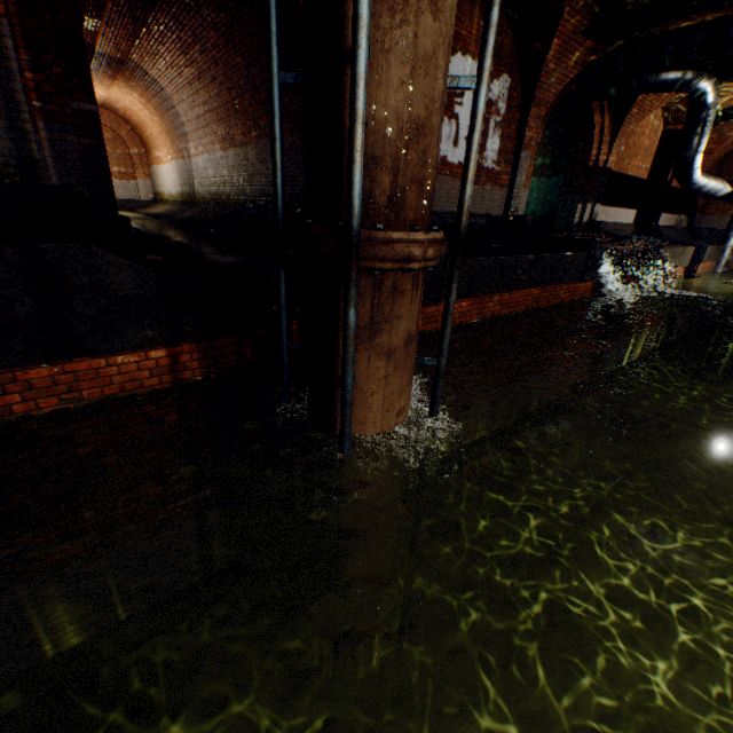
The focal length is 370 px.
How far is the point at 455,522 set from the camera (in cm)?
708

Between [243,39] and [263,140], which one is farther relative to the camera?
[263,140]

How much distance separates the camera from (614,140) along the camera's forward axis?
11648 mm

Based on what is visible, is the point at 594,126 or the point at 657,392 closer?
the point at 594,126

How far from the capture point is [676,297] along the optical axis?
50.0 feet

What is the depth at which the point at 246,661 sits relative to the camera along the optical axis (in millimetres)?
4754

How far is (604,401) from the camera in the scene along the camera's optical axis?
11.9 m

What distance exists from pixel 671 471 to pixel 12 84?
567 inches

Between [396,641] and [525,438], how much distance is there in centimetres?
606

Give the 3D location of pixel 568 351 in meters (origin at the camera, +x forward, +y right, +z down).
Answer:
(10.31, 5.69, -0.44)

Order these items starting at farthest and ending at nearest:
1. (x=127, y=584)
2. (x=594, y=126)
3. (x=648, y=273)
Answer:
(x=648, y=273)
(x=594, y=126)
(x=127, y=584)

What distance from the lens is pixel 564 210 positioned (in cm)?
1270

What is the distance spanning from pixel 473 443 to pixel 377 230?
7.09 m

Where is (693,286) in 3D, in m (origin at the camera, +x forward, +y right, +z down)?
(16.39, 14.62, -3.56)

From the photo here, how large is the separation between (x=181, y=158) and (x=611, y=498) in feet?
63.0

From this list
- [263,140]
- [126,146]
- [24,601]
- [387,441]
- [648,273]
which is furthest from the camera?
[126,146]

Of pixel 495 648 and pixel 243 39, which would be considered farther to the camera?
pixel 243 39

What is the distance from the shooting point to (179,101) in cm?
1280

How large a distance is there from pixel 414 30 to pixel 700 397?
1688cm

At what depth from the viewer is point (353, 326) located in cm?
260

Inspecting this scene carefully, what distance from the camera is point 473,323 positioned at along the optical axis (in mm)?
6914

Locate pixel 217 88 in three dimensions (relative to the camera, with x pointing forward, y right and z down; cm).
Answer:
(1033, -421, -783)

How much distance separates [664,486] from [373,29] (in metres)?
11.3
